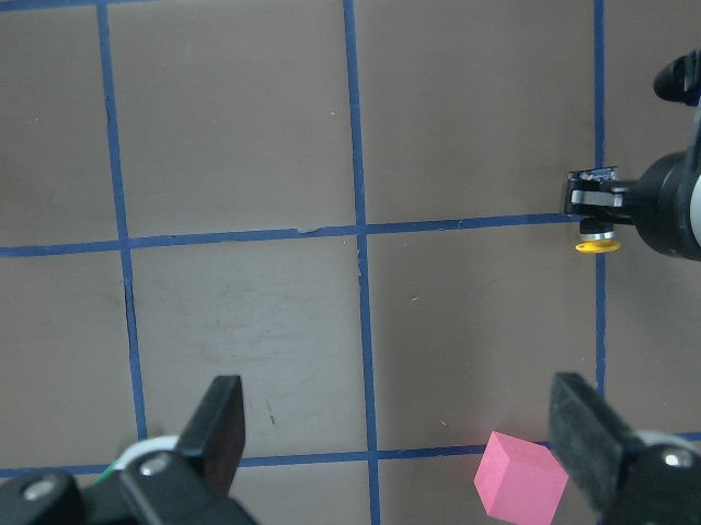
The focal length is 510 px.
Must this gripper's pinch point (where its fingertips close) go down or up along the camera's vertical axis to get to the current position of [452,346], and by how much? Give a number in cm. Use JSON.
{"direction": "down", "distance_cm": 4.8}

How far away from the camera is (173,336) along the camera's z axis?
0.519m

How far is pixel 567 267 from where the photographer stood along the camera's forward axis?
0.513m

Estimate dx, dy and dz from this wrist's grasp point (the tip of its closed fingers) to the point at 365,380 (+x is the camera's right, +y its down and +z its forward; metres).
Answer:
(-0.005, 0.084, 0.365)

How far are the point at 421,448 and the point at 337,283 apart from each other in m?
0.193

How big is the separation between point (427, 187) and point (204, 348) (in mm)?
277

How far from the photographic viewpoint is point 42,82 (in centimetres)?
49.4

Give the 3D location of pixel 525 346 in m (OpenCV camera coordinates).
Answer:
(0.169, 0.087, 0.521)

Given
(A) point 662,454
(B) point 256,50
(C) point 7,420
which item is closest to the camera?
(A) point 662,454

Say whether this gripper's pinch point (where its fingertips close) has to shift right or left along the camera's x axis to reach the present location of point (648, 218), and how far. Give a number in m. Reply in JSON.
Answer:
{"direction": "right", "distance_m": 0.182}

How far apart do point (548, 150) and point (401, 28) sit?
0.606 ft

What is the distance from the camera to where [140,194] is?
0.505 m

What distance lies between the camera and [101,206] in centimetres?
50.6

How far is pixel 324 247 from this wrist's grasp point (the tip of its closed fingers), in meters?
0.358

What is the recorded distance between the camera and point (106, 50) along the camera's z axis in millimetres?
491

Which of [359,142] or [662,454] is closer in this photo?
[662,454]

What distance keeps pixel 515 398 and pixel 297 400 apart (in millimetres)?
224

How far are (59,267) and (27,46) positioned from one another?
21.5 centimetres

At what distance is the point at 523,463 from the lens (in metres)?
0.465

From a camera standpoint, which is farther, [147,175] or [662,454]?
[147,175]

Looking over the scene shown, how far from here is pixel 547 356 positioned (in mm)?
522

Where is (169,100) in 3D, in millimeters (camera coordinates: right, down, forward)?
(-184, -156, 496)

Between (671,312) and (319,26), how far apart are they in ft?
1.481

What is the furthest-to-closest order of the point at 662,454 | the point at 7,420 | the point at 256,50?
the point at 7,420 > the point at 256,50 > the point at 662,454

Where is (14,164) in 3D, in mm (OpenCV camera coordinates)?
(-339, -95, 502)

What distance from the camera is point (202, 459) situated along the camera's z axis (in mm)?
109
